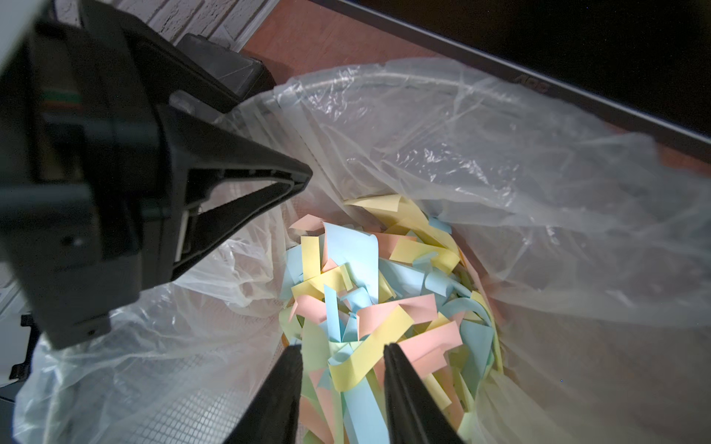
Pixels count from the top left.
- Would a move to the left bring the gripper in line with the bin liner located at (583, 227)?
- No
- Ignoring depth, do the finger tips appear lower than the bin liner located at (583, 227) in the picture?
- Yes
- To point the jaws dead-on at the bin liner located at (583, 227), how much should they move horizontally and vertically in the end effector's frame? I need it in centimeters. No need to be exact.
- Right 8cm / up 5cm
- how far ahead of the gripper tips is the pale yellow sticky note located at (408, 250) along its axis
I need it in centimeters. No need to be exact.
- Approximately 10cm
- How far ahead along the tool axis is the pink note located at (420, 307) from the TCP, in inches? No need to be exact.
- Approximately 3in
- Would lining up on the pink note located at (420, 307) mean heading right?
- Yes
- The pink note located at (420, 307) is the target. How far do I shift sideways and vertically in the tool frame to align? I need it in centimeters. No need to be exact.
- Right 6cm / down 5cm
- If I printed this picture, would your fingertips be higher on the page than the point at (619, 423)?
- Yes
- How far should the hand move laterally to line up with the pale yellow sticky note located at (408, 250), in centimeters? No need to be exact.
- Right 5cm
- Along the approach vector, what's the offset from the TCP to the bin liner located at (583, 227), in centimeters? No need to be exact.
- Approximately 1cm
